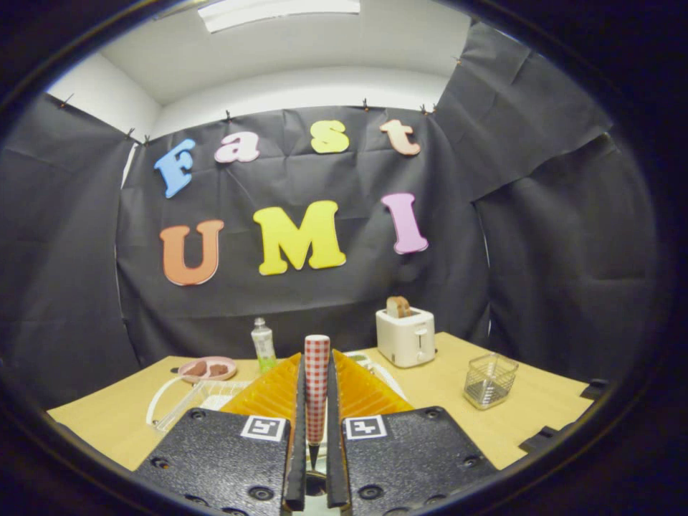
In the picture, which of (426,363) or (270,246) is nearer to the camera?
(426,363)

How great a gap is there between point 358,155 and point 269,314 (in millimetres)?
904

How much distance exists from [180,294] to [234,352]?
36.1 centimetres

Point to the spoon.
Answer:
[317,379]

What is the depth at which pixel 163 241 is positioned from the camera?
0.783 meters

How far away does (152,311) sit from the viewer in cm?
73.0

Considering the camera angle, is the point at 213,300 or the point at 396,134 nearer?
the point at 213,300

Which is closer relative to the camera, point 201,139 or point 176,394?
point 176,394

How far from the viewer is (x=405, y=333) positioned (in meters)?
0.583

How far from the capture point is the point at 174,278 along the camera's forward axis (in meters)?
0.777

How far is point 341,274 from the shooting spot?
0.909 metres

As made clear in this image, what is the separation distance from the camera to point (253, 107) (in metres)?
0.931

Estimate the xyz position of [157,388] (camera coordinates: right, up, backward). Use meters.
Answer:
(-0.538, -0.446, -0.394)

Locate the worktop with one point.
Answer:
(534, 408)

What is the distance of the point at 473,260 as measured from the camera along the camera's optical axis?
3.172 ft

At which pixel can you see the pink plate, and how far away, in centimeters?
[208,370], 60.8 centimeters

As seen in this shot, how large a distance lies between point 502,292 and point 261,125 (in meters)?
1.471

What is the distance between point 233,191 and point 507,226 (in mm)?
1185

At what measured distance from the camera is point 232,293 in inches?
32.51

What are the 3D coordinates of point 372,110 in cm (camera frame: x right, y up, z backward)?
(18.9, 95.4, -104.1)
